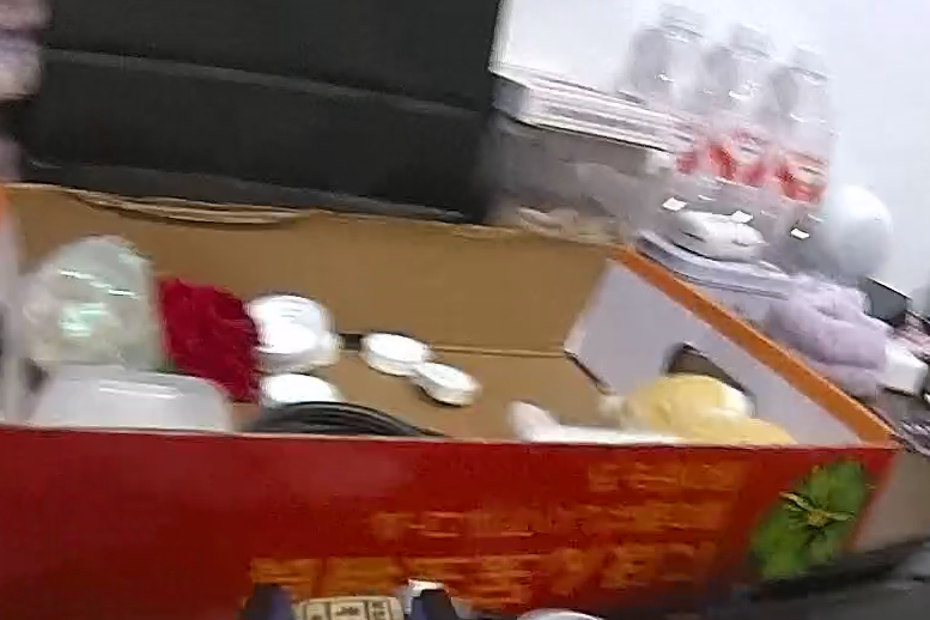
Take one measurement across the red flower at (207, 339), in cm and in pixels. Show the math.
True span ≈ 3.8 cm
Endpoints: (164, 339), (256, 339)
Span in the image = 256 − 164 = 92 px
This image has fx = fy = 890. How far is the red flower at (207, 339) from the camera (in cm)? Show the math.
Distance = focal length × true span ÷ span in the image = 890 × 3.8 ÷ 92 = 36.8 cm
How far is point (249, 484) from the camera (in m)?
0.211
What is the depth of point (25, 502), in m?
0.200
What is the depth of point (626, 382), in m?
0.438
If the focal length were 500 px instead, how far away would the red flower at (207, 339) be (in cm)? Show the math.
Distance = focal length × true span ÷ span in the image = 500 × 3.8 ÷ 92 = 20.7 cm
